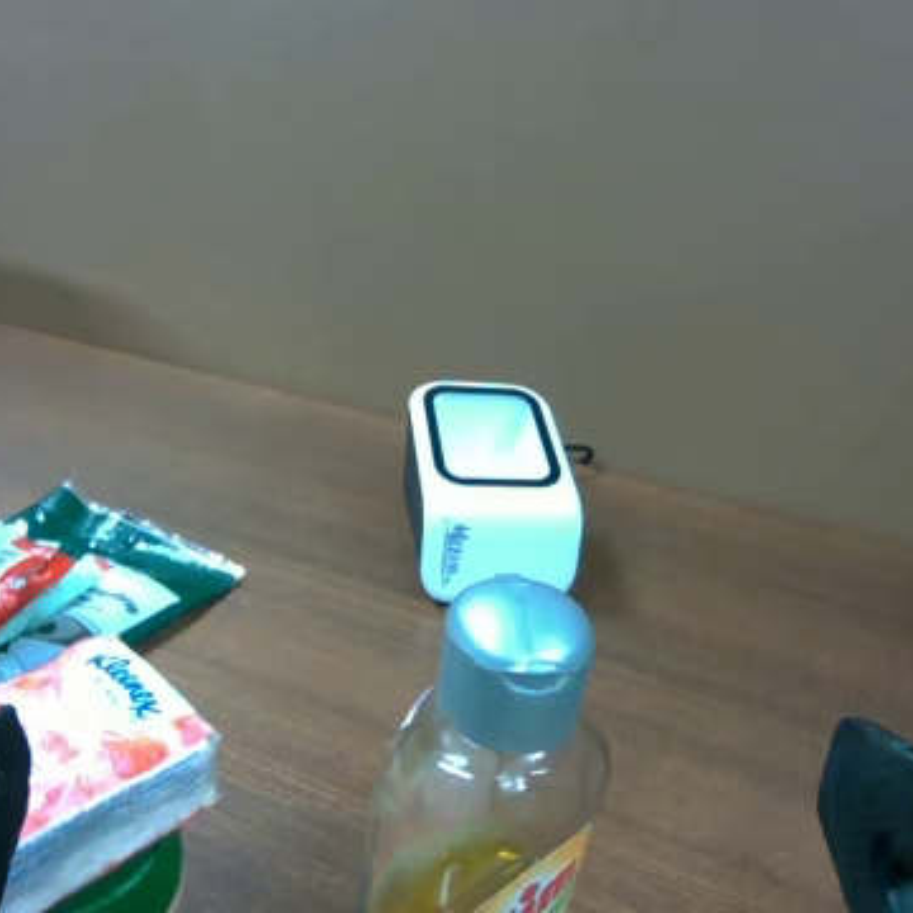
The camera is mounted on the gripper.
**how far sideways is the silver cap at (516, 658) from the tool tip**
right by 0.018 metres

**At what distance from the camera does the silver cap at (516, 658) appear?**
roughly 0.164 metres

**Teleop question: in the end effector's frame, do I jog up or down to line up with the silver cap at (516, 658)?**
down

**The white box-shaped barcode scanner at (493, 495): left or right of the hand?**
right

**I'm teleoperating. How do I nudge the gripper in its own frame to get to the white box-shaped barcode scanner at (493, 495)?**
right by 0.034 metres, down by 0.134 metres, forward by 0.325 metres

